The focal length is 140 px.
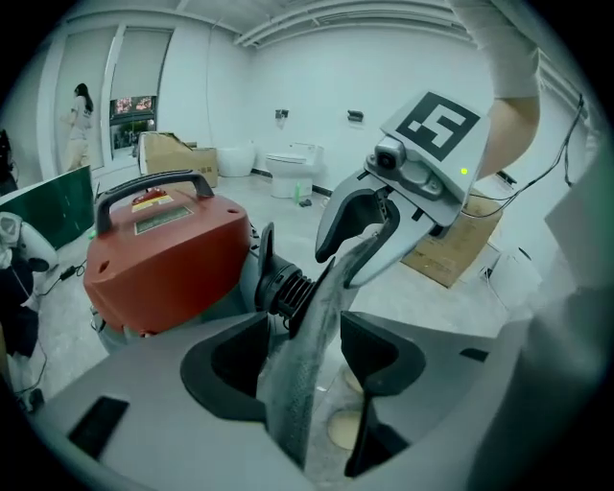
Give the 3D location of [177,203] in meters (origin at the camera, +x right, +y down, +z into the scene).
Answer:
(-0.157, -0.048, 0.139)

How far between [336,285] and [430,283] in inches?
41.66

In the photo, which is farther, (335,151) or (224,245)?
(335,151)

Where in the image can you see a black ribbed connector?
[285, 288]

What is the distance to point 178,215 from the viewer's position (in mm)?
116

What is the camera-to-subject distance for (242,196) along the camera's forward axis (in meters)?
1.424

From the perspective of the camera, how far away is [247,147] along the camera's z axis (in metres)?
2.016

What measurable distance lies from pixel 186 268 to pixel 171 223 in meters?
0.051

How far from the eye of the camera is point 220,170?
79.45 inches

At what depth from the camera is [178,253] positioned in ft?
0.271

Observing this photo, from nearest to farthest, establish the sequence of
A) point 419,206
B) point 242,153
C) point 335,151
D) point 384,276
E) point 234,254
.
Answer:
point 419,206
point 234,254
point 384,276
point 335,151
point 242,153

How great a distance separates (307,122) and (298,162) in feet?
2.908

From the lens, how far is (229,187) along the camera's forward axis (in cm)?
161.6

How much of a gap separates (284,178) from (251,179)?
91.8cm

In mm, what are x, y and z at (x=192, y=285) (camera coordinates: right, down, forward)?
(-88, 33, 94)

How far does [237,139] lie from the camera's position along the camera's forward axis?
228.3 centimetres

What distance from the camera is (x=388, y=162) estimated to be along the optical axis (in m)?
0.101

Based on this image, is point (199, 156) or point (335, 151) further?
point (335, 151)
